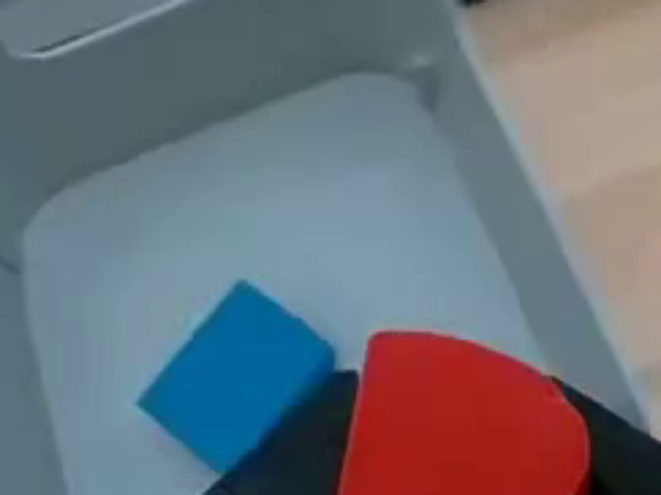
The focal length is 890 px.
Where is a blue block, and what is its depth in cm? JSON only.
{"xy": [251, 363], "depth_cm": 20.4}
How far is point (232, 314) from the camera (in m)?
0.208
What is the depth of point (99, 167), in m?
0.250
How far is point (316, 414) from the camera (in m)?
0.093
